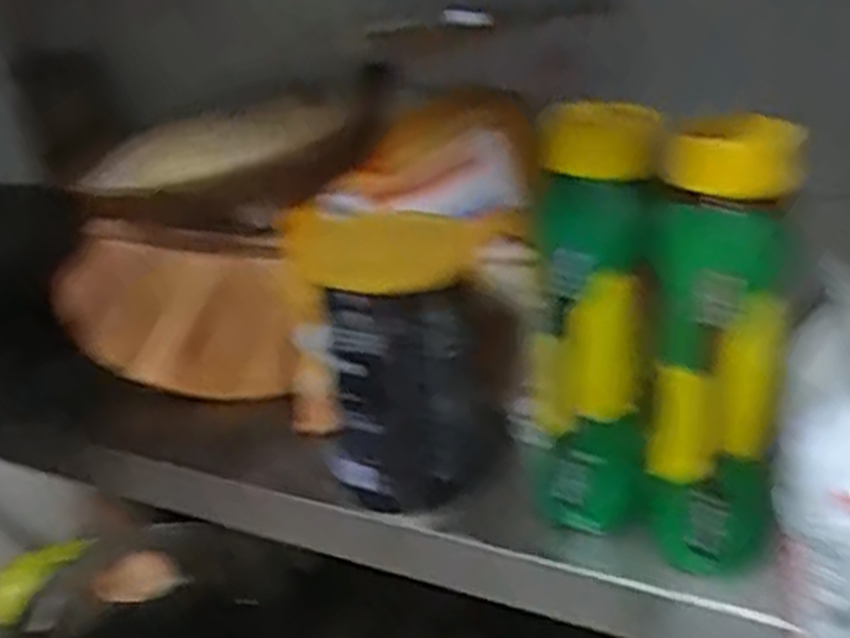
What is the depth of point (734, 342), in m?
0.488
